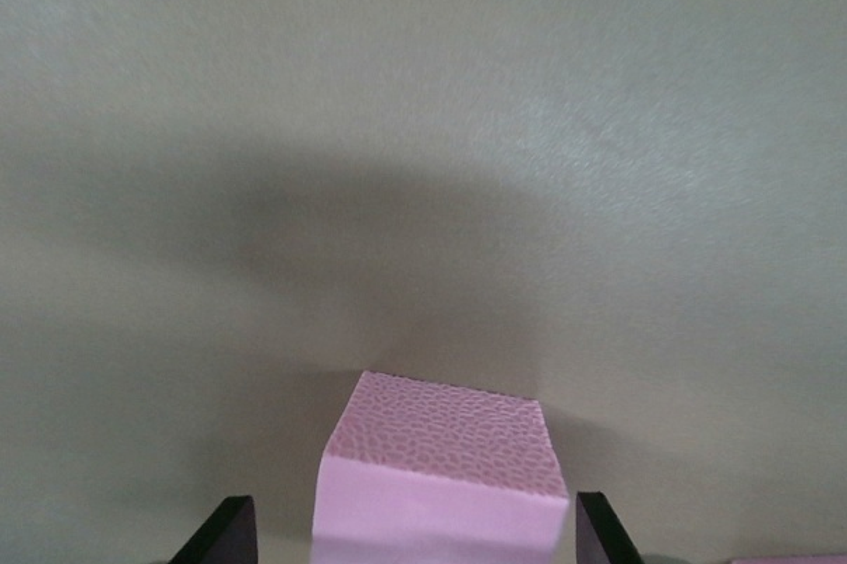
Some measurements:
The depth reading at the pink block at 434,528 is 4.9 in.
